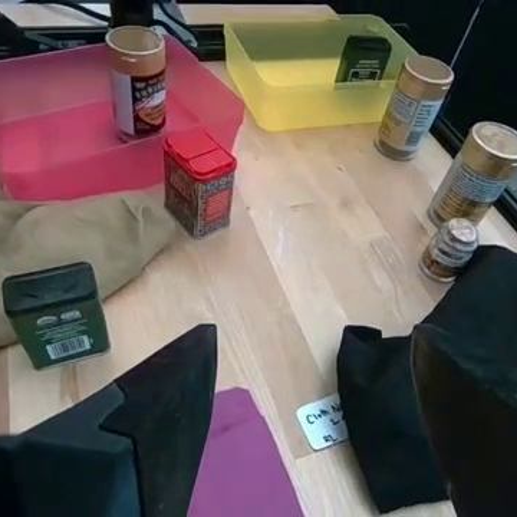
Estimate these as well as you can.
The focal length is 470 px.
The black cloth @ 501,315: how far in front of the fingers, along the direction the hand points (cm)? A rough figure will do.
Approximately 27 centimeters
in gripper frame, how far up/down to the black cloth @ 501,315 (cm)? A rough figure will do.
13 centimeters down
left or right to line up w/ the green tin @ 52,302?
Left
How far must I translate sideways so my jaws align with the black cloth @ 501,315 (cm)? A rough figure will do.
19 centimeters right
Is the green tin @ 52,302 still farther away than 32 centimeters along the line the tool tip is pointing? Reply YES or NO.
NO
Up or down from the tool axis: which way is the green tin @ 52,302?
Down
